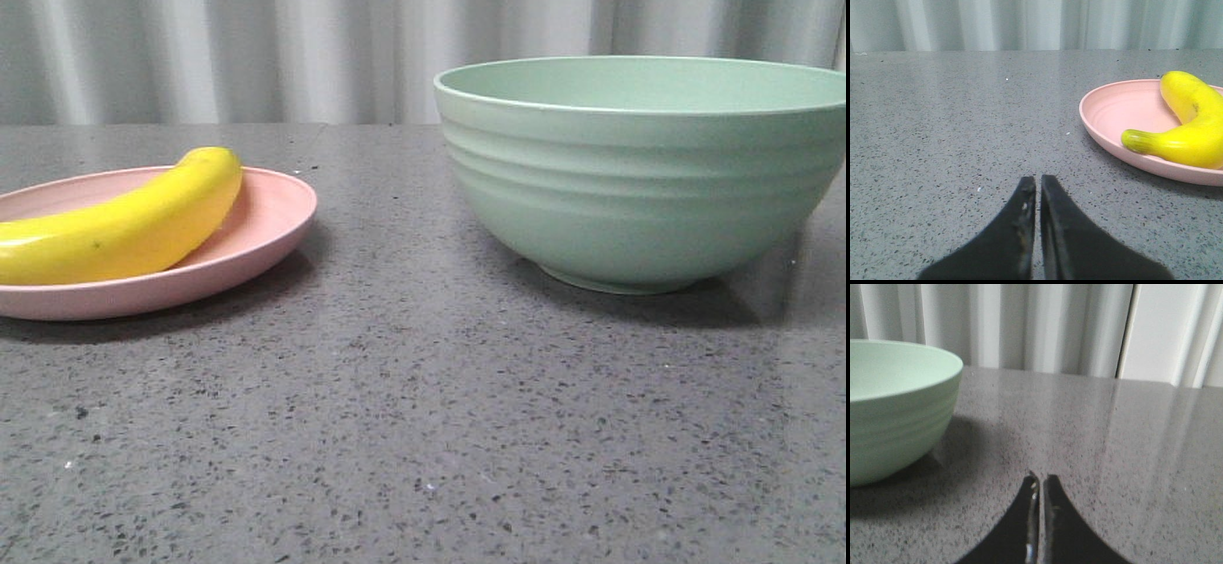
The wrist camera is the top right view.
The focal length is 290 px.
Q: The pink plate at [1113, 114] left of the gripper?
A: No.
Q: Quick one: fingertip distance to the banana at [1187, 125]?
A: 16.5 cm.
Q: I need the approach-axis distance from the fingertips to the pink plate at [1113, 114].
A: 21.4 cm.
